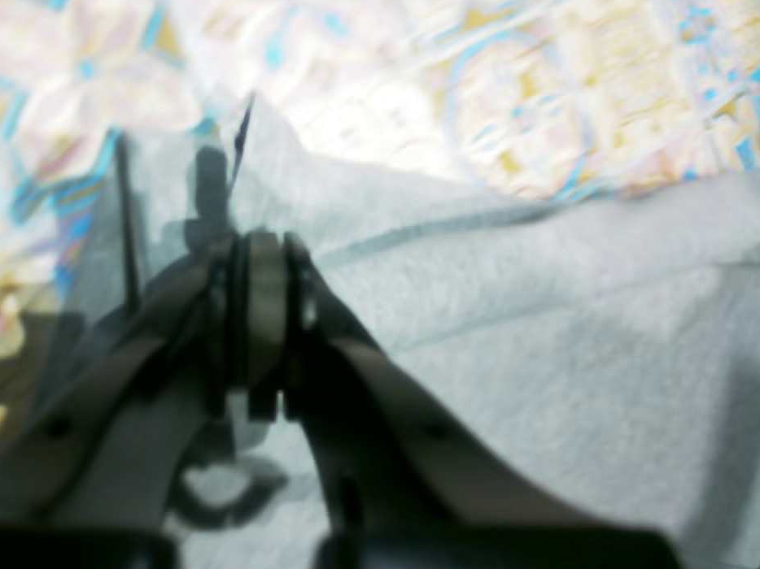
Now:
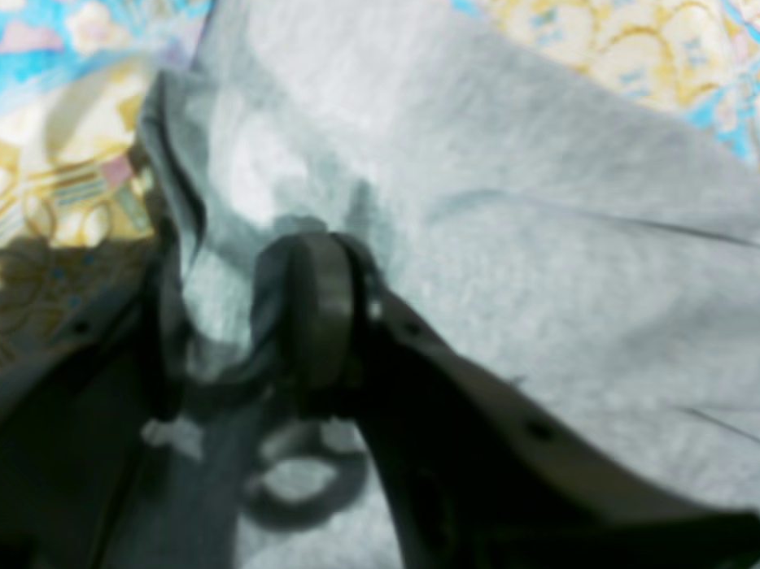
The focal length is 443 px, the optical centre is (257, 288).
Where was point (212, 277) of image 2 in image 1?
hidden
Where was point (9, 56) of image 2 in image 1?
out of view
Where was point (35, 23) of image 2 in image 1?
out of view
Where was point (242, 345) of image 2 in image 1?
hidden
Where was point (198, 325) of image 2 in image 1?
hidden
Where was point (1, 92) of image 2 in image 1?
out of view
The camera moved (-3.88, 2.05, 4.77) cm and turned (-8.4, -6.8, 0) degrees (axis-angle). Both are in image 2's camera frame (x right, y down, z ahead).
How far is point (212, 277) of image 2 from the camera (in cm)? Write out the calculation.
In image 1: hidden, so can't triangulate
Depth ~ 11.2 cm
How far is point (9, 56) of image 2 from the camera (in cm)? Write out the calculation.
In image 1: out of view, so can't triangulate
Depth ~ 10.8 cm
